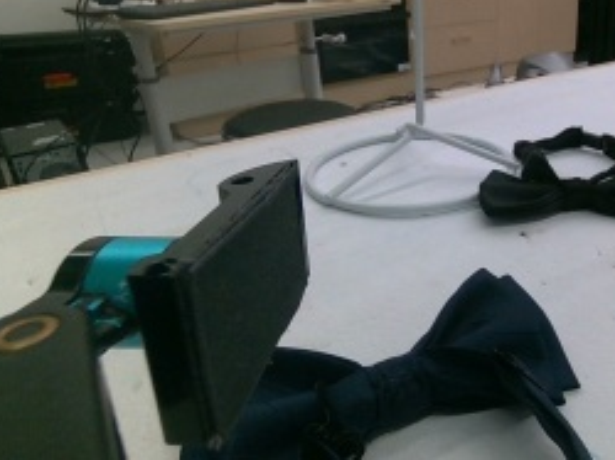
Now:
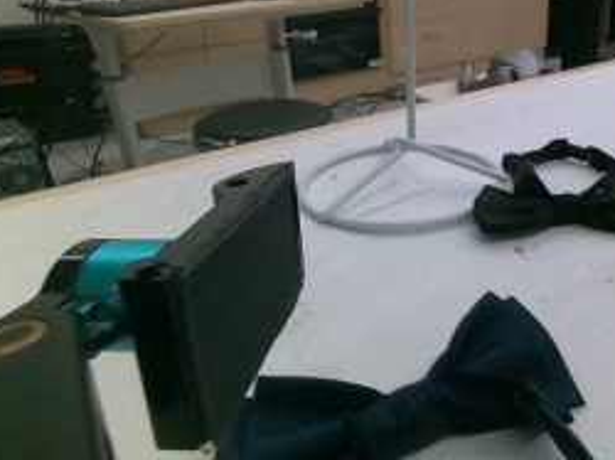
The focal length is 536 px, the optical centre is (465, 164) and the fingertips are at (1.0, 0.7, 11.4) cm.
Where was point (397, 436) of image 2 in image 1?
[375, 410]
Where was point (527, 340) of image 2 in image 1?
[521, 319]
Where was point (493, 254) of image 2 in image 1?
[496, 238]
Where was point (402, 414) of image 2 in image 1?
[380, 387]
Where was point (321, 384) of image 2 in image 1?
[298, 354]
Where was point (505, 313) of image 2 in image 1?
[498, 291]
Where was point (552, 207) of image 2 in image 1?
[560, 192]
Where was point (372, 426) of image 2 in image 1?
[347, 398]
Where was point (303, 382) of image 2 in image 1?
[282, 352]
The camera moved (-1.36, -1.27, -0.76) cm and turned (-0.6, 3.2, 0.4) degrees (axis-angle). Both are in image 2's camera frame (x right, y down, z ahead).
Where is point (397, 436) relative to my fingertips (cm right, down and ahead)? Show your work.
Match in image 1: (375, 410)
Lens distortion: small
Without the rotation = (375, 410) rotated by (0.6, -3.2, -0.4) degrees = (346, 407)
Disparity in x = 346 − 397 = -51 px
Pixels from centre = 346 − 465 = -119 px
Depth = (focal length × move right − pixels from centre × move ahead) ÷ disparity = (536 × (-1.36) − (-119) × (-0.76)) ÷ (-51) = (-728.96 − 90.44) ÷ (-51) = -819.4 ÷ (-51) = 16.1 cm
Right of the camera = (x − centre x) × depth ÷ focal length = (397 − 465) × 16.1 ÷ 536 = -2.0 cm
Down from the camera = (y − centre y) × depth ÷ focal length = (436 − 164) × 16.1 ÷ 536 = 8.2 cm
From the fingertips = (right, down, depth) − fingertips = (-2.0, 8.2, 16.1) − (1.0, 0.7, 11.4) = (-3.0, 7.5, 4.7) cm
Would the fingertips close on that exact spot? no
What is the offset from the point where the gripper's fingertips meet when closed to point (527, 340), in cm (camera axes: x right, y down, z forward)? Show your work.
Match in image 1: (521, 319)
Lens distortion: small
Without the rotation = (521, 319) rotated by (0.6, -3.2, -0.4) degrees = (492, 312)
Disparity in x = 492 − 527 = -35 px
Pixels from centre = 492 − 465 = 27 px
Depth = (focal length × move right − pixels from centre × move ahead) ÷ disparity = (536 × (-1.36) − 27 × (-0.76)) ÷ (-35) = (-728.96 − (-20.52)) ÷ (-35) = -708.44 ÷ (-35) = 20.2 cm
Right of the camera = (x − centre x) × depth ÷ focal length = (527 − 465) × 20.2 ÷ 536 = 2.3 cm
Down from the camera = (y − centre y) × depth ÷ focal length = (340 − 164) × 20.2 ÷ 536 = 6.6 cm
From the fingertips = (right, down, depth) − fingertips = (2.3, 6.6, 20.2) − (1.0, 0.7, 11.4) = (1.3, 5.9, 8.8) cm
Would the fingertips close on that exact spot? no
